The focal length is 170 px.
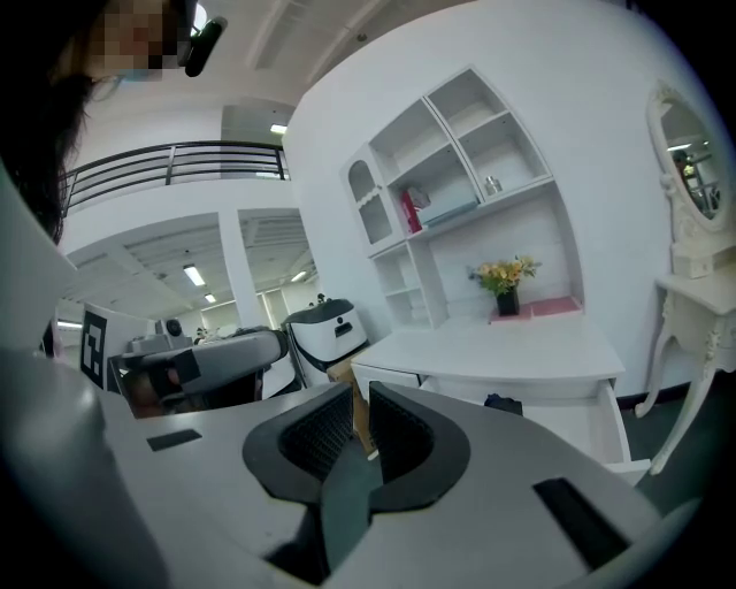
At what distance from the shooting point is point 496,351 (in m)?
0.480

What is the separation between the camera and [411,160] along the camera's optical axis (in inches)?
35.67

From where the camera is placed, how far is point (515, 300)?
2.034ft

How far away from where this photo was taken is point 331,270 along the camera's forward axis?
175.8 cm

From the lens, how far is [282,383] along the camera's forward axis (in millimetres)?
945

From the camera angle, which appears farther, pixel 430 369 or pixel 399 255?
pixel 399 255

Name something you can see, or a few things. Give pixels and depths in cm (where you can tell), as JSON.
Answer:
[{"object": "drawer", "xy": [580, 428]}, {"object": "umbrella", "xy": [504, 406], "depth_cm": 31.8}]

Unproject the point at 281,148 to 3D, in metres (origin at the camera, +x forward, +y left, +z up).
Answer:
(2.040, 1.310, 2.212)

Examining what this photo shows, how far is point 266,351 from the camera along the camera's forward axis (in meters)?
0.111

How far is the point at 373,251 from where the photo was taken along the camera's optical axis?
1.002 m

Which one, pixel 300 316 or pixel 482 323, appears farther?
pixel 300 316

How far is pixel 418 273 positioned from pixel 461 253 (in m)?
0.285

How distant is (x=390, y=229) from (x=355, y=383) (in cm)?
87.0

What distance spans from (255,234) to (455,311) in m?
2.746

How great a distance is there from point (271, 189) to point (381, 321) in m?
1.970

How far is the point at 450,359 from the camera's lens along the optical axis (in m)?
0.553

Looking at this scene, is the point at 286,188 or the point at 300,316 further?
the point at 286,188

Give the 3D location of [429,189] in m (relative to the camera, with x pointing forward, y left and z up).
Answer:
(0.889, -0.361, 0.606)
